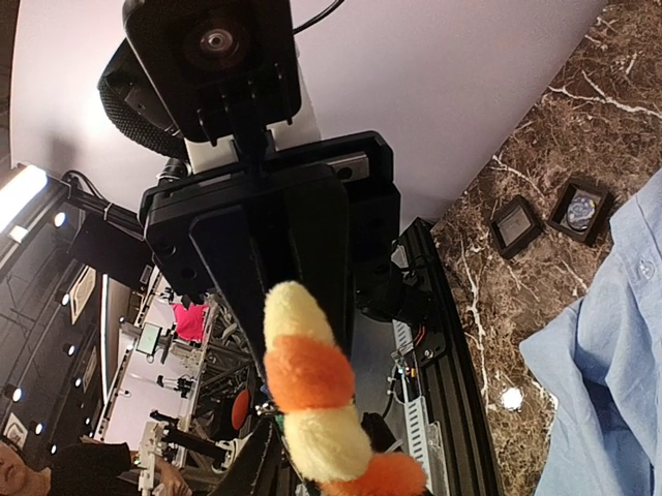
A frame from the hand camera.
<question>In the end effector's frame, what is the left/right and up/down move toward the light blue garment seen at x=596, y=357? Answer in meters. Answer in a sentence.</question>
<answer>Move 0.225 meters to the right and 0.089 meters down.</answer>
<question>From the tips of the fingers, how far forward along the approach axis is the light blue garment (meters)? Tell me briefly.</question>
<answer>Roughly 0.100 meters.</answer>
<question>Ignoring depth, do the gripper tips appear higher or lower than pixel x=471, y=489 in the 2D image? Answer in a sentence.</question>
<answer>In the 2D image, the gripper tips appear higher than pixel x=471, y=489.</answer>
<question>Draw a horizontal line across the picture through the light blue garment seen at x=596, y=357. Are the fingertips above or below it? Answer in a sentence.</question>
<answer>The fingertips appear below the light blue garment seen at x=596, y=357 in the picture.</answer>
